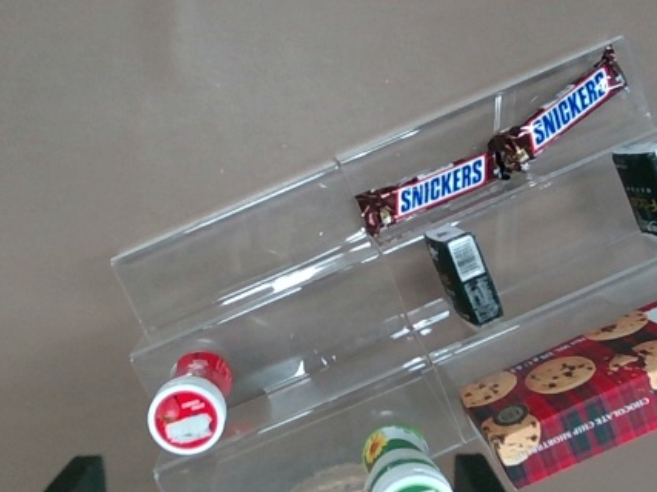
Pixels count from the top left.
[INFO] point-to-point distance pixel (586, 82)–pixel (131, 334) (m): 0.47
[INFO] straight-line distance pixel (323, 317) to pixel (71, 249) (m): 0.25
[INFO] pixel (159, 202) distance from lens (m): 0.57
[INFO] pixel (586, 82) depth estimate (m): 0.52
[INFO] pixel (136, 151) depth from viewpoint (m): 0.56
[INFO] pixel (323, 317) camera depth (m): 0.59
[INFO] pixel (71, 249) distance to camera (m): 0.57
